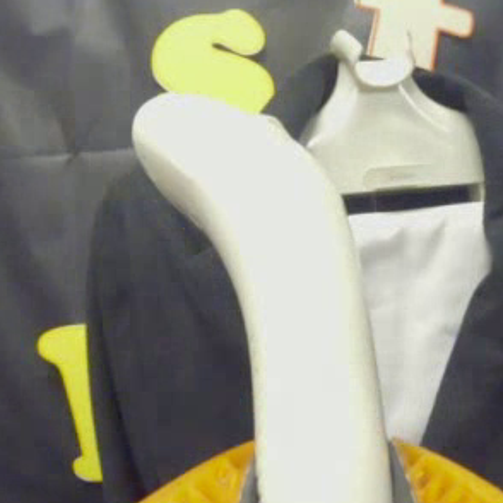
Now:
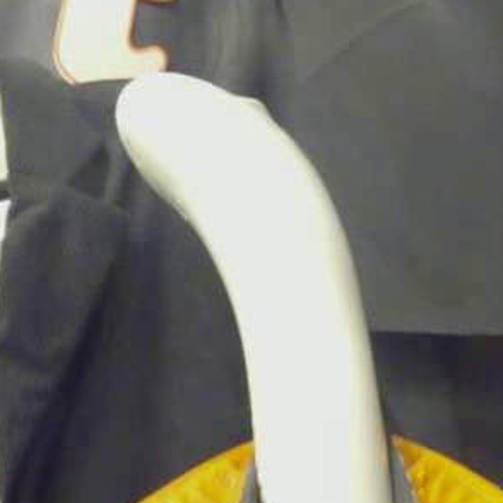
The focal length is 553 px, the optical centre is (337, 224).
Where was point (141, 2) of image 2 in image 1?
[442, 35]
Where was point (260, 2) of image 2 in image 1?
out of view
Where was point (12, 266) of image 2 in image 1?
out of view
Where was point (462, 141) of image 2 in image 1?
out of view
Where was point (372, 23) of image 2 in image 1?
out of view
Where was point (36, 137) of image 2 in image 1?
out of view
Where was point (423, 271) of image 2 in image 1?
out of view
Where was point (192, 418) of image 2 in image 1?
out of view
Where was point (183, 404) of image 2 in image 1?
out of view
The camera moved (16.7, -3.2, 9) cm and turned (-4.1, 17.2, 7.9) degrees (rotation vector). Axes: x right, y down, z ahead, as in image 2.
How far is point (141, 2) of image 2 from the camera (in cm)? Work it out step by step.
Match in image 1: (442, 35)
Lens distortion: too large to triangulate
Estimated depth: about 76.8 cm
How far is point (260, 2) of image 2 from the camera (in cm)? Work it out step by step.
Match in image 1: out of view, so can't triangulate
Estimated depth: about 85.8 cm
